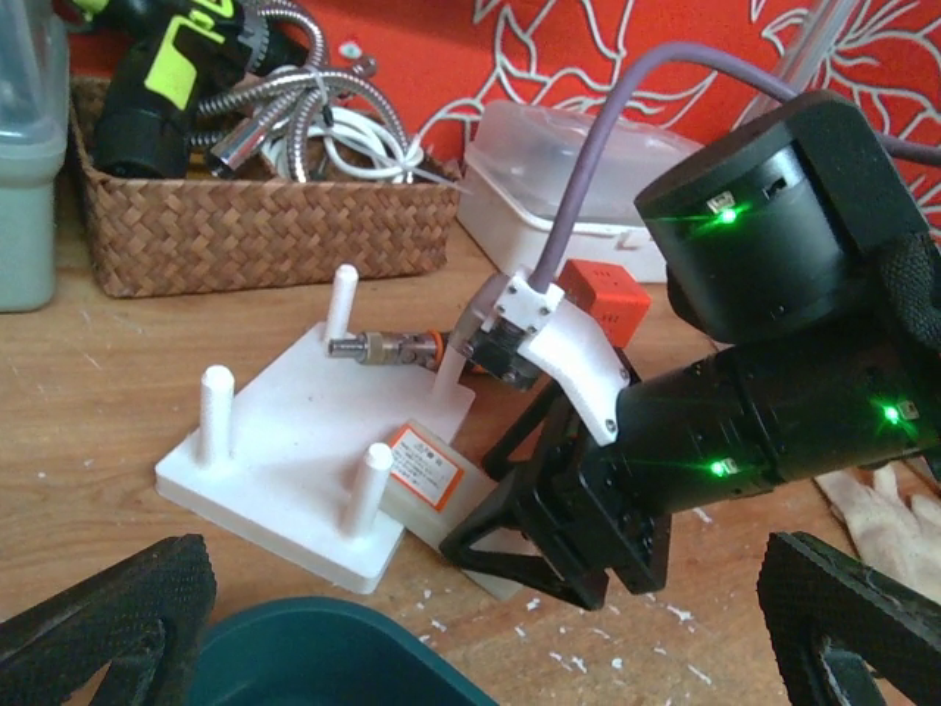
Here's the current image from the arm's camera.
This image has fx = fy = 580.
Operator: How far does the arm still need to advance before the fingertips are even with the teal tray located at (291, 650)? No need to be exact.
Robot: 7 centimetres
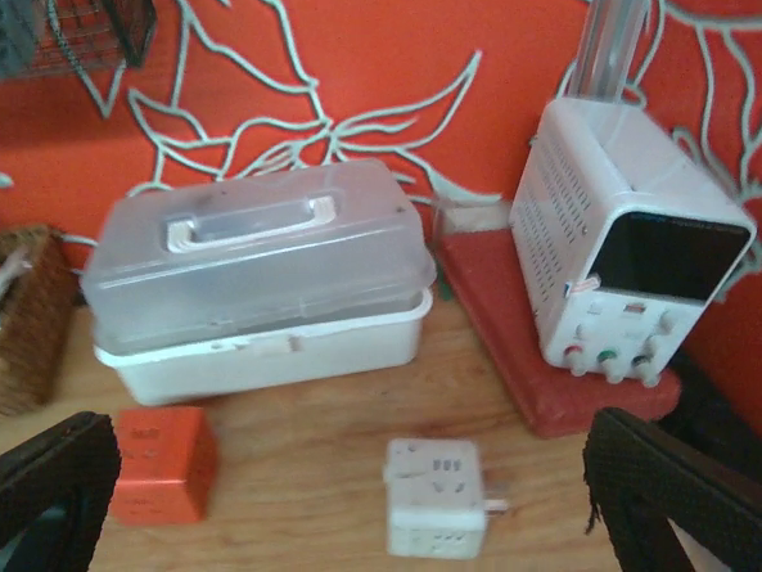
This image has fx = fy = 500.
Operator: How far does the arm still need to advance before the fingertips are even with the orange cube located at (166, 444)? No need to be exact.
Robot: 17 centimetres
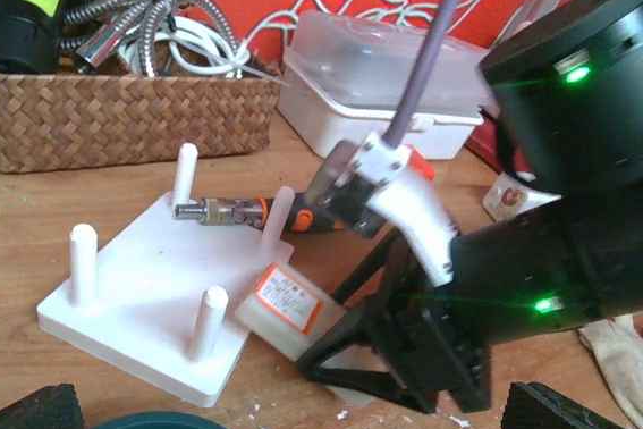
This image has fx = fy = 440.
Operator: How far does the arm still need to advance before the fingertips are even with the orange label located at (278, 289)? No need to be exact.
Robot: 16 centimetres
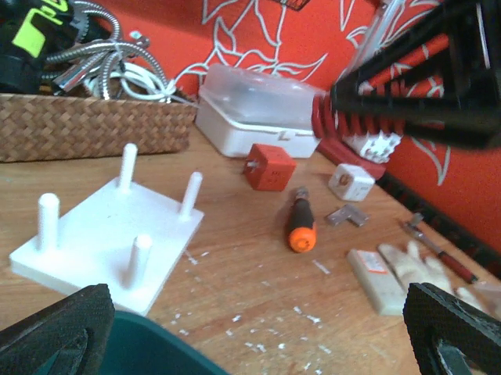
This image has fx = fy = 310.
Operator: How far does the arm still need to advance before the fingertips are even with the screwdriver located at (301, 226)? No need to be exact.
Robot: 27 centimetres
